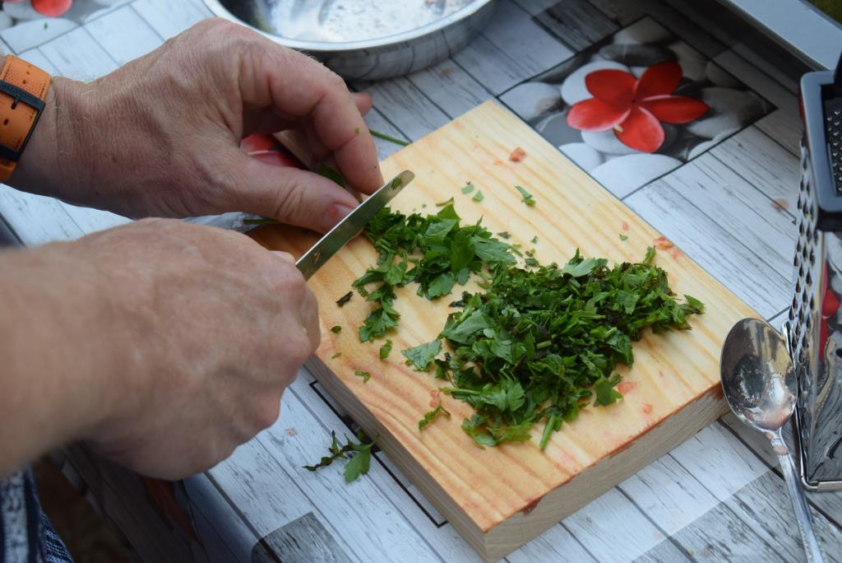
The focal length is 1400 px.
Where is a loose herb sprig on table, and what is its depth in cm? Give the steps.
Location: (344, 453)
Opposite edges: (304, 466), (371, 453)
Span in the image = √((371 − 304)² + (466 − 453)²) = 68 px
Real span ≈ 3.1 cm
Depth = focal length × real span / span in the image = 1400 × 3.1 / 68 = 63.8 cm
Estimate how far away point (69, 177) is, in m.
0.686
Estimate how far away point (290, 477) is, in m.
0.645
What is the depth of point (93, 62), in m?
0.823
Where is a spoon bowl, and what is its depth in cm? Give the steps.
Location: (758, 375)
Opposite edges: (744, 318), (771, 430)
Span in the image = √((771 − 744)² + (430 − 318)²) = 115 px
Real span ≈ 5.2 cm
Depth = focal length × real span / span in the image = 1400 × 5.2 / 115 = 63.3 cm
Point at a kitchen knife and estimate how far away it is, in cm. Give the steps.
Location: (350, 225)
Opposite edges: (301, 271), (411, 172)
Span in the image = √((411 − 301)² + (271 − 172)²) = 148 px
Real span ≈ 7.2 cm
Depth = focal length × real span / span in the image = 1400 × 7.2 / 148 = 68.1 cm
